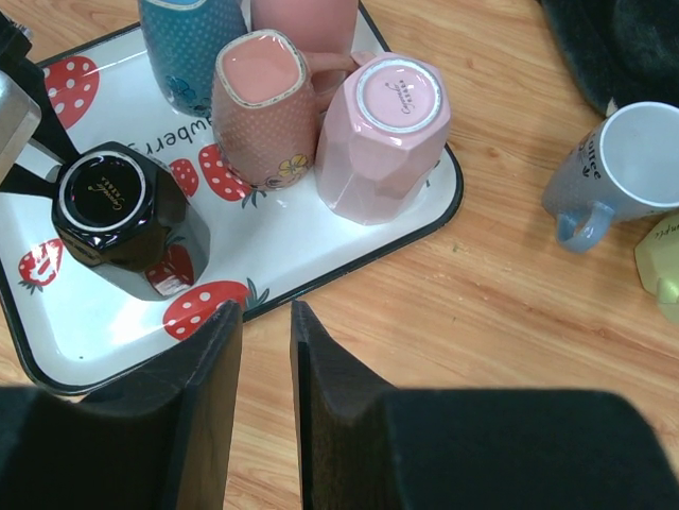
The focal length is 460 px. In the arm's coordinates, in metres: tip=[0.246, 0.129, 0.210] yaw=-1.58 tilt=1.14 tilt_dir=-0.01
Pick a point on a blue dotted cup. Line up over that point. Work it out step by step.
Blue dotted cup: at (192, 27)
Spot straight below the gripper: (277, 351)
Gap right in the picture ~ -0.053 m
Gap up in the picture ~ 0.196 m
Picture right, in the arm's axes = (cos(yaw), sin(yaw)) = (cos(-1.58), sin(-1.58)) = (-0.009, -1.000)
Picture up, in the arm's axes = (-sin(yaw), cos(yaw)) = (1.000, -0.009)
Move = gap right * picture right + gap up * picture up = -0.053 * (-0.009, -1.000) + 0.196 * (1.000, -0.009) = (0.196, 0.051) m
New position = tip + move = (0.246, 0.129) + (0.196, 0.051) = (0.442, 0.180) m
Length of the move = sqrt(0.196**2 + 0.051**2) = 0.203 m
Lined up before moving (within 0.02 m)? 0.203 >= 0.02, so no
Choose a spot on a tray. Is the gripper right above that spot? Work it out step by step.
Tray: at (89, 332)
Spot straight below the gripper: (277, 351)
Gap right in the picture ~ -0.139 m
Gap up in the picture ~ 0.014 m
Picture right, in the arm's axes = (cos(yaw), sin(yaw)) = (cos(-1.58), sin(-1.58)) = (-0.009, -1.000)
Picture up, in the arm's axes = (-sin(yaw), cos(yaw)) = (1.000, -0.009)
Move = gap right * picture right + gap up * picture up = -0.139 * (-0.009, -1.000) + 0.014 * (1.000, -0.009) = (0.015, 0.139) m
New position = tip + move = (0.246, 0.129) + (0.015, 0.139) = (0.261, 0.268) m
Length of the move = sqrt(0.015**2 + 0.139**2) = 0.140 m
Lined up (within 0.02 m)? 0.140 >= 0.02, so no
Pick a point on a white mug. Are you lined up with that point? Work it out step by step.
White mug: at (636, 172)
Spot straight below the gripper: (277, 351)
Gap right in the picture ~ 0.253 m
Gap up in the picture ~ 0.120 m
Picture right, in the arm's axes = (cos(yaw), sin(yaw)) = (cos(-1.58), sin(-1.58)) = (-0.009, -1.000)
Picture up, in the arm's axes = (-sin(yaw), cos(yaw)) = (1.000, -0.009)
Move = gap right * picture right + gap up * picture up = 0.253 * (-0.009, -1.000) + 0.120 * (1.000, -0.009) = (0.118, -0.254) m
New position = tip + move = (0.246, 0.129) + (0.118, -0.254) = (0.364, -0.125) m
Length of the move = sqrt(0.118**2 + (-0.254)**2) = 0.280 m
Lined up (within 0.02 m)? 0.280 >= 0.02, so no
